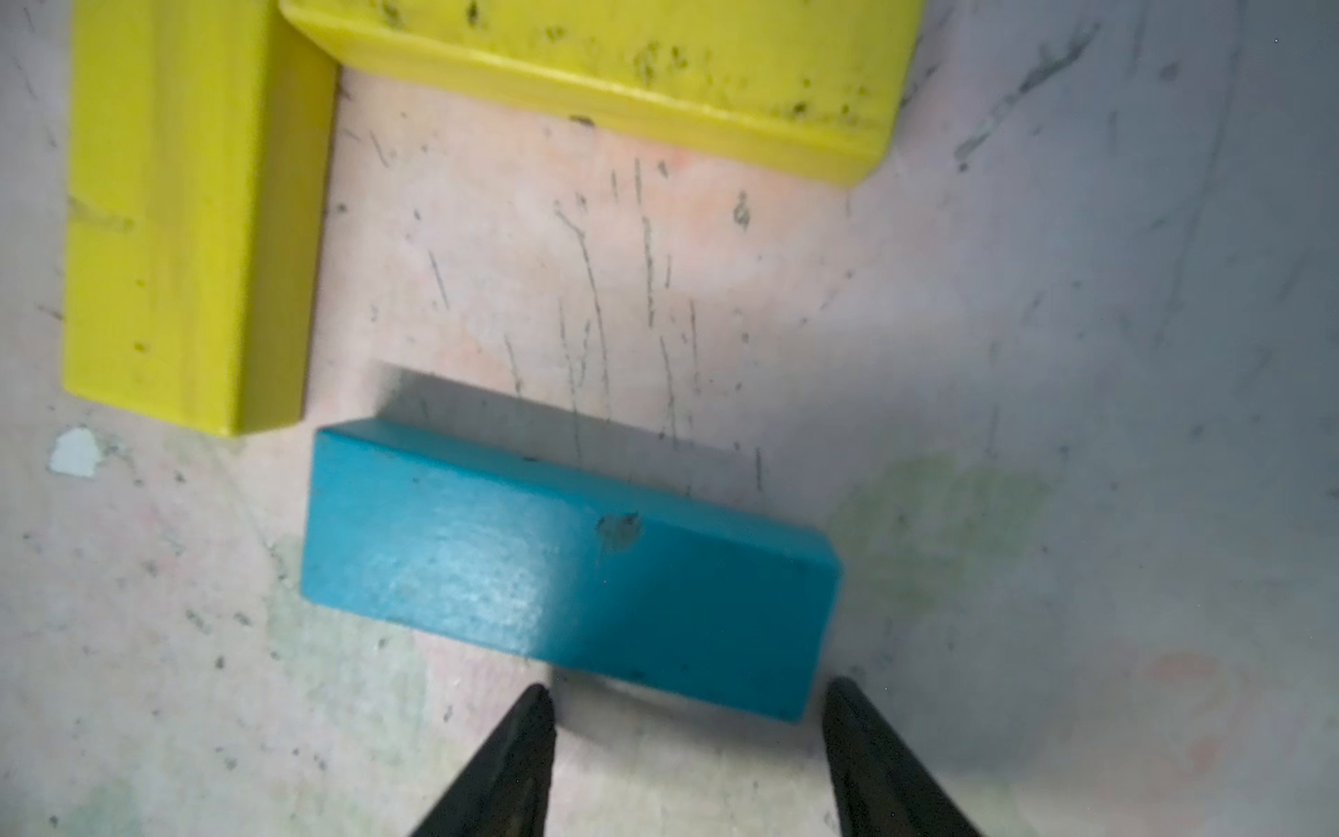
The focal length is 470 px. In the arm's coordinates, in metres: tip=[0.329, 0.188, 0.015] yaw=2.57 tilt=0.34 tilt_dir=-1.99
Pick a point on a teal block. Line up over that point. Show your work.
Teal block: at (569, 568)
Spot straight below the gripper: (679, 688)
Gap right in the picture ≈ -0.018 m
Gap up in the picture ≈ 0.031 m
Picture right, in the arm's axes = (cos(yaw), sin(yaw)) = (cos(2.57), sin(2.57)) = (-0.841, 0.541)
Picture up, in the arm's axes = (-sin(yaw), cos(yaw)) = (-0.541, -0.841)
Move = gap right · picture right + gap up · picture up = -0.018 · (-0.841, 0.541) + 0.031 · (-0.541, -0.841) = (-0.002, -0.036) m
Target = tip + move = (0.329, 0.188) + (-0.002, -0.036) = (0.327, 0.152) m
Distance to move = √((-0.002)² + (-0.036)²) = 0.036 m
Lined up already (within 0.02 m)? 0.036 ≥ 0.02, so no
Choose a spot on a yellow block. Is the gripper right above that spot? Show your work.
Yellow block: at (202, 106)
Spot straight below the gripper: (679, 688)
Gap right in the picture ≈ -0.071 m
Gap up in the picture ≈ 0.098 m
Picture right, in the arm's axes = (cos(yaw), sin(yaw)) = (cos(2.57), sin(2.57)) = (-0.841, 0.541)
Picture up, in the arm's axes = (-sin(yaw), cos(yaw)) = (-0.541, -0.841)
Move = gap right · picture right + gap up · picture up = -0.071 · (-0.841, 0.541) + 0.098 · (-0.541, -0.841) = (0.007, -0.121) m
Target = tip + move = (0.329, 0.188) + (0.007, -0.121) = (0.336, 0.067) m
Distance to move = √(0.007² + (-0.121)²) = 0.121 m
Lined up (within 0.02 m)? 0.121 ≥ 0.02, so no
